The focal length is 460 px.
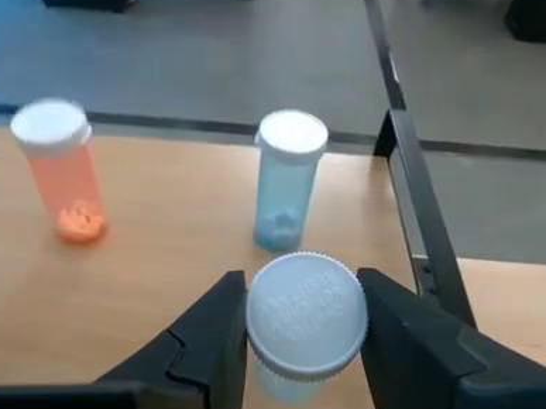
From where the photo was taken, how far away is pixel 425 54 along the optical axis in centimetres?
254.1

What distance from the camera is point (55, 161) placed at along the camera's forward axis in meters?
0.17

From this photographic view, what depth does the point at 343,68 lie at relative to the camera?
236.6 cm

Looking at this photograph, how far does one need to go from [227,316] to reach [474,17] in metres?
3.39

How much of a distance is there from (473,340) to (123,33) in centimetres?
265.9

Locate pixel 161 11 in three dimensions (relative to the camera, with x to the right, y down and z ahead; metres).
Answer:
(-0.643, -1.109, 2.624)

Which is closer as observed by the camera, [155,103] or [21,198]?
[21,198]

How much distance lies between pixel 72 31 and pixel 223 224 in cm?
256.4

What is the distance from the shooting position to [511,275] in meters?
0.41

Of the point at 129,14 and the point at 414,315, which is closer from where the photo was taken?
the point at 414,315

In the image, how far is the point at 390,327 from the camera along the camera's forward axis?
0.267ft

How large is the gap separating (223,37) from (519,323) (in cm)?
237.7

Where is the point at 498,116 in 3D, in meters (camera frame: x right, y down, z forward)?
(1.061, -0.415, 2.176)

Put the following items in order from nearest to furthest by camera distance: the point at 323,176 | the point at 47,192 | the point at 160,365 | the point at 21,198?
the point at 160,365
the point at 47,192
the point at 21,198
the point at 323,176

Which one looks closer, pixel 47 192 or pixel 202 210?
pixel 47 192

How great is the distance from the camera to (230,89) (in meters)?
2.13

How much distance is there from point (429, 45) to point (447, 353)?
9.327 ft

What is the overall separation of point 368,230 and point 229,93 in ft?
6.42

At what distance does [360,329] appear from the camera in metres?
0.10

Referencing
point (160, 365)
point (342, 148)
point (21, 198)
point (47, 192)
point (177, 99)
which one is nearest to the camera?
point (160, 365)

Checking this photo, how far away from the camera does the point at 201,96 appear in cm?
206.9

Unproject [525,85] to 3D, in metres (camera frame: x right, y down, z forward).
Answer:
(1.314, -0.621, 2.409)

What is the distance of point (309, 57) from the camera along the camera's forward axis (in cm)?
241.4
